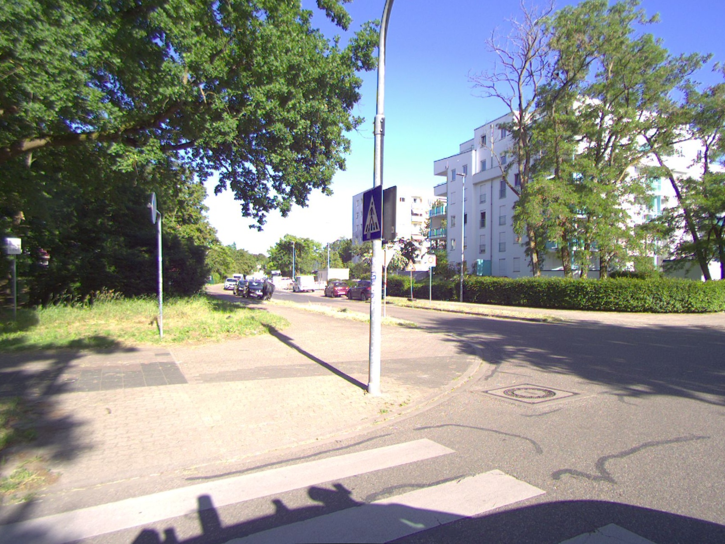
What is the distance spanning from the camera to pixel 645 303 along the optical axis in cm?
2173

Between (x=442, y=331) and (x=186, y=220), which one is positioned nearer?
(x=442, y=331)

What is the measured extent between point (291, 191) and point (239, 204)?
4482mm

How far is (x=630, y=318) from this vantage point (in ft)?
60.8

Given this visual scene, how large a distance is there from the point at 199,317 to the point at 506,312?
13.9 meters

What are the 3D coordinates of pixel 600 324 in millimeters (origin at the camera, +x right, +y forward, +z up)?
(8447, 16109, -1807)

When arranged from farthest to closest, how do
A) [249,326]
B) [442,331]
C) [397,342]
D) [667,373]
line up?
[442,331] → [249,326] → [397,342] → [667,373]

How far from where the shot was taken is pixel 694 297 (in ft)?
70.4

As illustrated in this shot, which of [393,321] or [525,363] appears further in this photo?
[393,321]

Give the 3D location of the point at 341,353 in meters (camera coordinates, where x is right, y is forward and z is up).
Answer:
(-0.45, 9.32, -1.63)

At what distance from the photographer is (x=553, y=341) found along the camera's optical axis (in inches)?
453

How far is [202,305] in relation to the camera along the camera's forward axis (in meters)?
17.2

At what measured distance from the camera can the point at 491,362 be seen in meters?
9.02

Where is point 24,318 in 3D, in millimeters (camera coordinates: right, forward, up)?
(-9470, 12211, -1239)

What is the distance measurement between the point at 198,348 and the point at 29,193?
11.1 metres

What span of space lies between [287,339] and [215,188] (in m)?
13.1

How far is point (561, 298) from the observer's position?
24.0 meters

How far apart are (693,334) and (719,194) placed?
20.6 metres

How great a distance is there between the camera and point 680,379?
7302 millimetres

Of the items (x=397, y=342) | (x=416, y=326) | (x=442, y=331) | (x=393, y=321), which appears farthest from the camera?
(x=393, y=321)

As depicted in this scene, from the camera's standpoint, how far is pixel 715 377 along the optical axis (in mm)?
7464

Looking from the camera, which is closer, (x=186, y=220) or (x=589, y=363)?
(x=589, y=363)

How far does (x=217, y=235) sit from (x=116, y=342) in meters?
36.5
